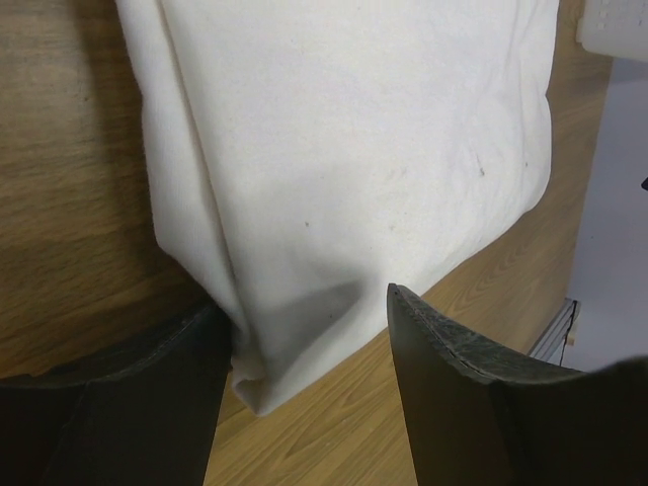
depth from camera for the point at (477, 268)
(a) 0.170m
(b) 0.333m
b
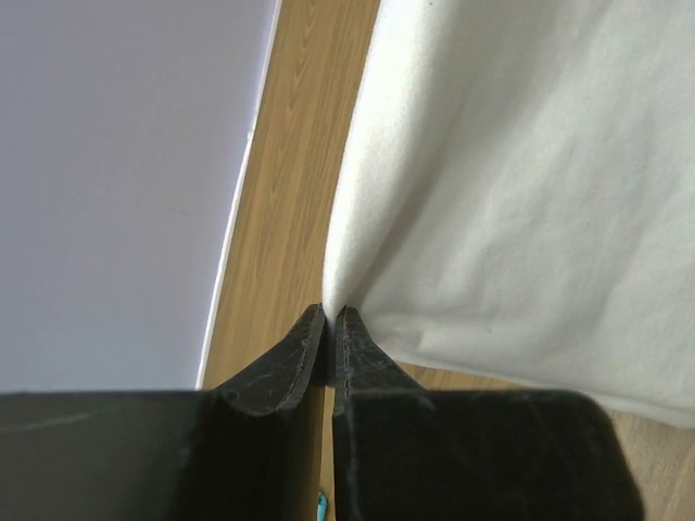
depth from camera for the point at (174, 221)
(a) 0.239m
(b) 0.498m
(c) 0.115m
b
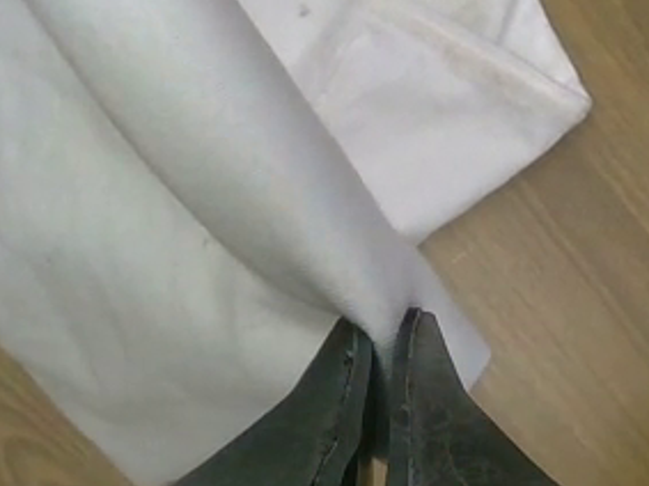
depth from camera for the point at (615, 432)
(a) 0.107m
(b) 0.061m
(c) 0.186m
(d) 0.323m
d
